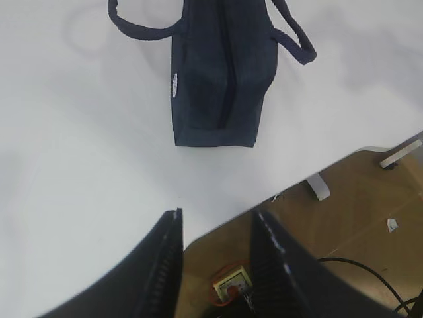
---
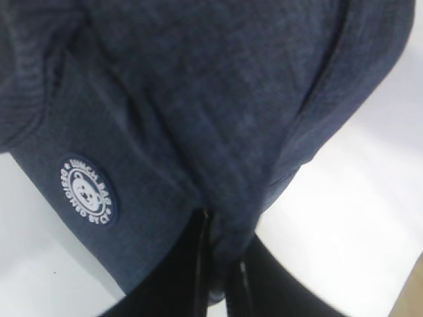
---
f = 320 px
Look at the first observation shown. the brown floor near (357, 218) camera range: 1.306 meters
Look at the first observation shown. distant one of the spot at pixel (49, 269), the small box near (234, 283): The small box near (234, 283)
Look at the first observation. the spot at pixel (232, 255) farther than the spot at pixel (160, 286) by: 1.120 meters
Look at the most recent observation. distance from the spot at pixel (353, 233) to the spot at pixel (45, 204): 0.209 meters
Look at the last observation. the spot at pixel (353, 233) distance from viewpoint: 0.241 meters
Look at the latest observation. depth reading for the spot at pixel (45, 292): 0.176 meters
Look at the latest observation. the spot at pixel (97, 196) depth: 0.122 meters
